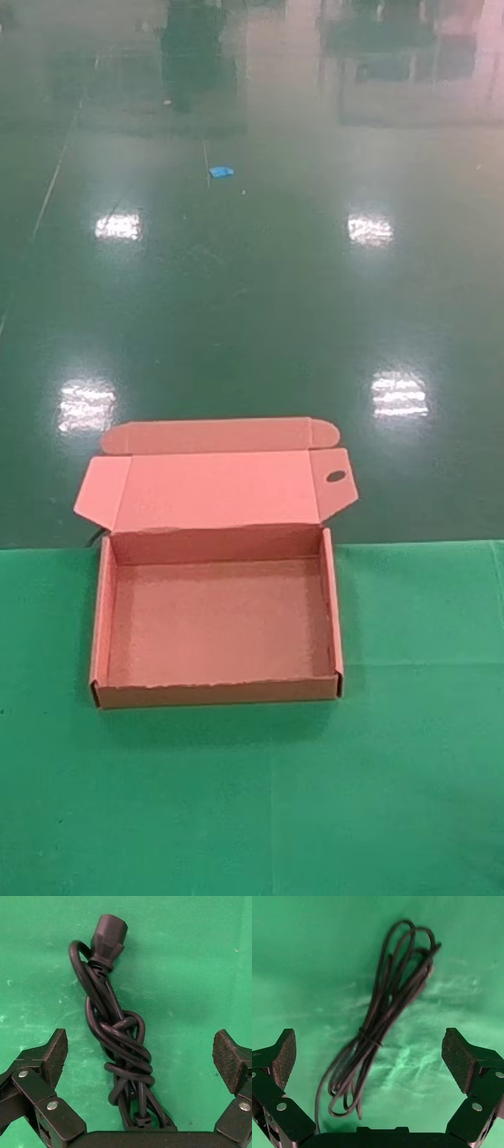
How far does the camera sit from the point at (363, 1005)? Measured from the camera, the point at (363, 1005) is 6.7 in away.
Which of the point at (363, 940) and the point at (447, 1012) is at the greater distance from the camera? Of the pair the point at (363, 940) and the point at (447, 1012), the one farther out is the point at (447, 1012).
Compute the depth of the point at (362, 1000) in camera coordinates. The camera is separated from the point at (362, 1000) by 6.7 in.
Measure the straight-line distance from the point at (409, 1100) to the point at (447, 1012). In the real scene, the point at (409, 1100) and the point at (447, 1012) are separated by 3.3 in, point to point.
How long would a straight line from the point at (363, 940) to the point at (456, 1087) be? A string stretched from the point at (363, 940) to the point at (456, 1087) would measure 5.7 in.
Tell me: the point at (409, 1100) or the point at (425, 977), which is nearer the camera? Comparing the point at (409, 1100) and the point at (425, 977), the smaller distance from the camera belongs to the point at (425, 977).
How far away does the point at (456, 1087) sit from the point where this was shot? The range from the camera to the point at (456, 1087) is 8.1 in.
